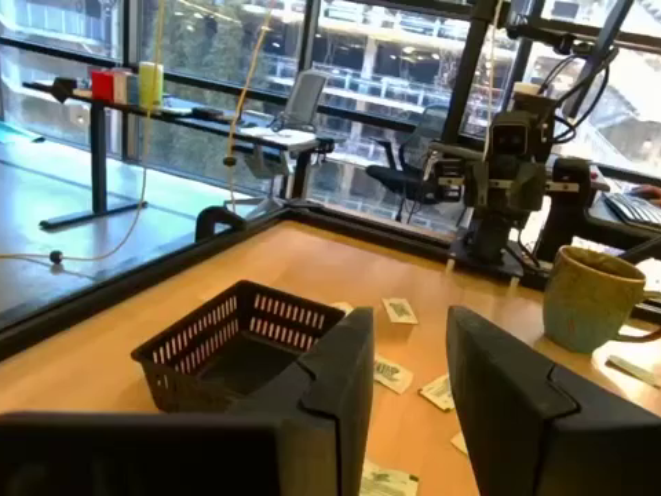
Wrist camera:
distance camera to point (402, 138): 3.30 m.
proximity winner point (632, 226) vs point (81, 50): Point (632, 226).
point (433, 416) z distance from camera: 0.38 m.
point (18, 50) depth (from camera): 3.88 m.
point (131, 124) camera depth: 3.74 m.
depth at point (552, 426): 0.06 m.
